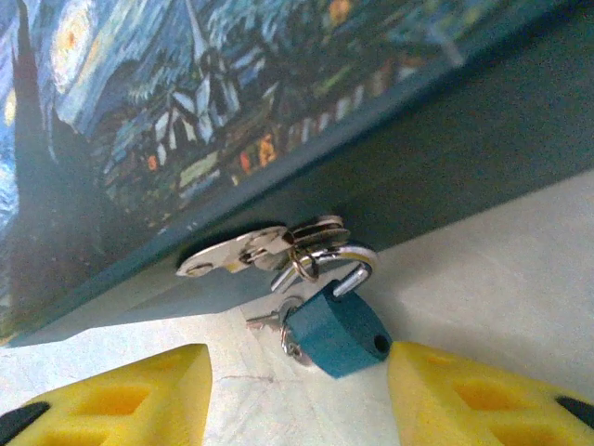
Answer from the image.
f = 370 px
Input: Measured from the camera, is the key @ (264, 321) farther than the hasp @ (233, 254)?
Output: yes
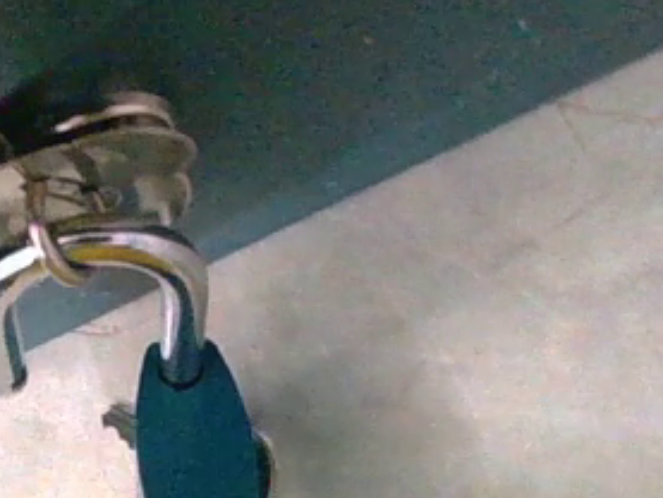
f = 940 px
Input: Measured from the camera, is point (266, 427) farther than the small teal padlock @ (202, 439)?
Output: yes
